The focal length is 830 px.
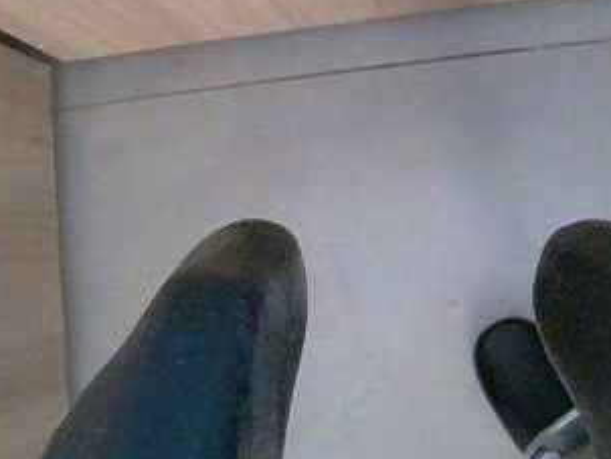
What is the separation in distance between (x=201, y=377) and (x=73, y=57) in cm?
68.9

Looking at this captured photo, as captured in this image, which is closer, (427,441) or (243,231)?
(243,231)

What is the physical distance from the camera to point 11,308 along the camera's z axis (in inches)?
25.30

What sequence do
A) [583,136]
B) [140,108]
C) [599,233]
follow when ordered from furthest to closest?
1. [140,108]
2. [583,136]
3. [599,233]

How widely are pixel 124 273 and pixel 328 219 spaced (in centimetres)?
18.5

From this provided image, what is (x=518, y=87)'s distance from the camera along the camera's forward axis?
0.666m

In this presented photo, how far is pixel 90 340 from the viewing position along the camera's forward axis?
734mm

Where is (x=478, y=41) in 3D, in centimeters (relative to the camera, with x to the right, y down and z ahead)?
(14.5, -15.7, 67.2)

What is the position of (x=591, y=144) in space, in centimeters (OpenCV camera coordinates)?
(23.5, -7.0, 65.5)

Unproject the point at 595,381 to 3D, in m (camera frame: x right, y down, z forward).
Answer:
(0.030, 0.015, 0.082)

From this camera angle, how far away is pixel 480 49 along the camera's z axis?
67.2 cm

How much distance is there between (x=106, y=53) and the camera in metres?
0.711

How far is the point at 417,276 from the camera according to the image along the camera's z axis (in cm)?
68.0

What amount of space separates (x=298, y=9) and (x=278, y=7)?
0.056 ft

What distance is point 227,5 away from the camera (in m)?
0.605

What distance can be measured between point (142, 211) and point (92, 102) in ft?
0.354

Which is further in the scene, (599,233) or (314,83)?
(314,83)

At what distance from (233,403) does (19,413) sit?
2.055 feet

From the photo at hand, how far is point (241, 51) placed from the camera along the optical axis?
71.3 cm

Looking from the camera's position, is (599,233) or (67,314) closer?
(599,233)

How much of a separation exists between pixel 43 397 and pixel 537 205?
1.399 ft

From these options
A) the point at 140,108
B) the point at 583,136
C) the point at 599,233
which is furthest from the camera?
the point at 140,108

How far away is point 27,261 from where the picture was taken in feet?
2.194
